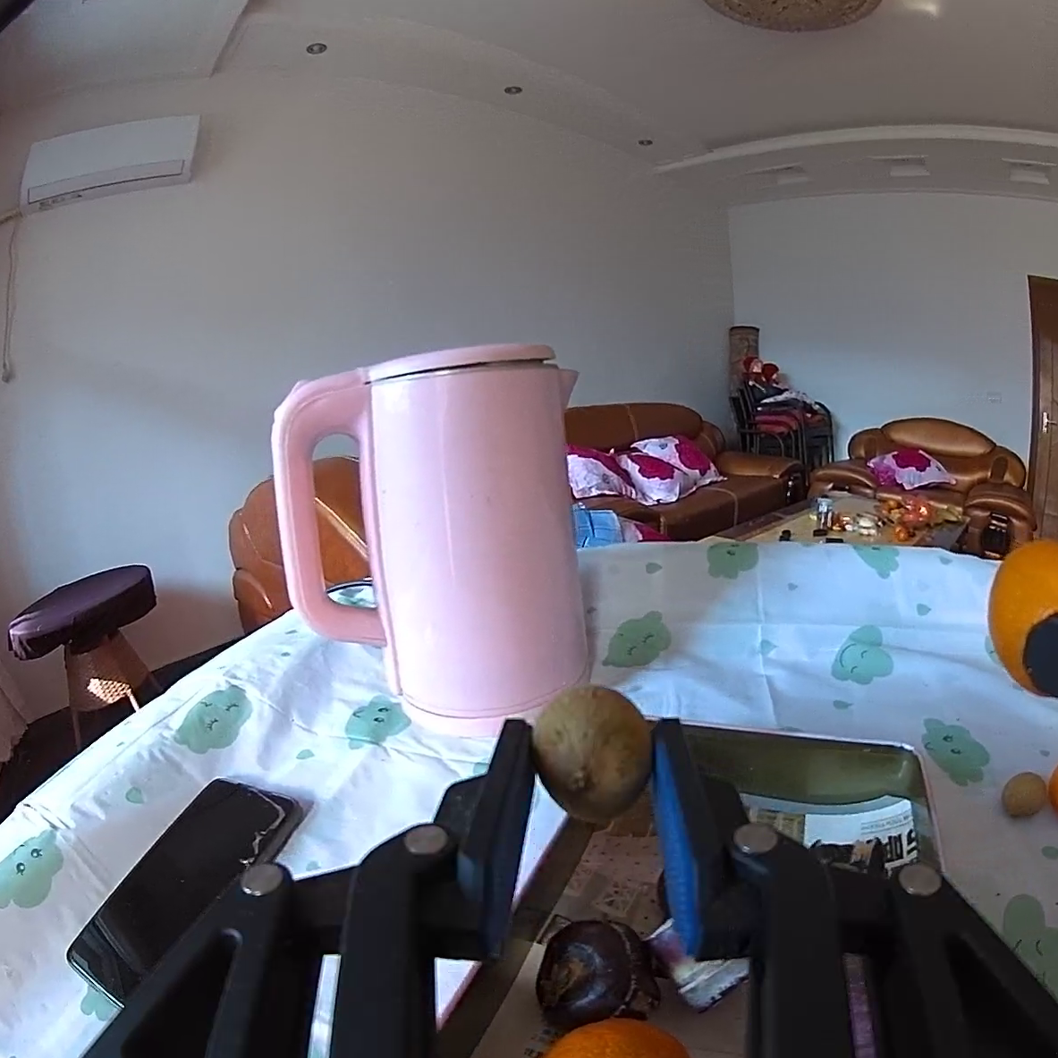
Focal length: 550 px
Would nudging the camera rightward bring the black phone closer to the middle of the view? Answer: no
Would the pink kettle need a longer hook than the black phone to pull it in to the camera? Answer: yes
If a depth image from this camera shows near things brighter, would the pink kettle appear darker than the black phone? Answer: yes
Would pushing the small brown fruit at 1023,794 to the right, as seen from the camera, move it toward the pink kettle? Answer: no
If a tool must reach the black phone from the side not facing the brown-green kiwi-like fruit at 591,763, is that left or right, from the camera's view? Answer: left
